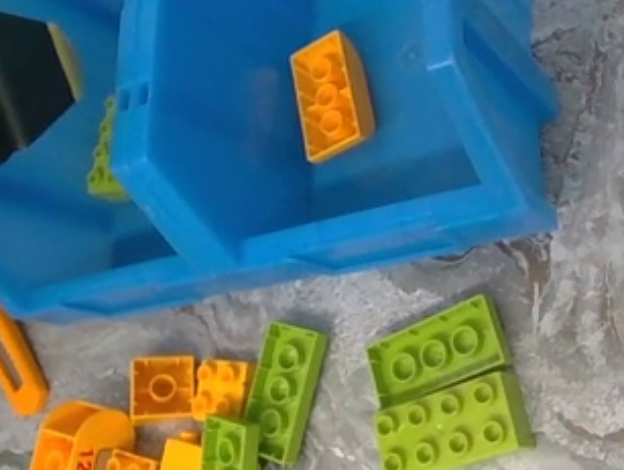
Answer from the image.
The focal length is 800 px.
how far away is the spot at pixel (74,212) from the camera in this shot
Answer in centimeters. 48.9
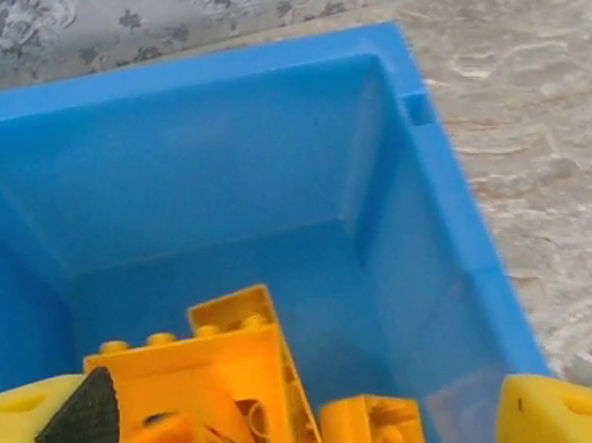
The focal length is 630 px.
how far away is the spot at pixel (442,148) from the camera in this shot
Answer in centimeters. 18.2
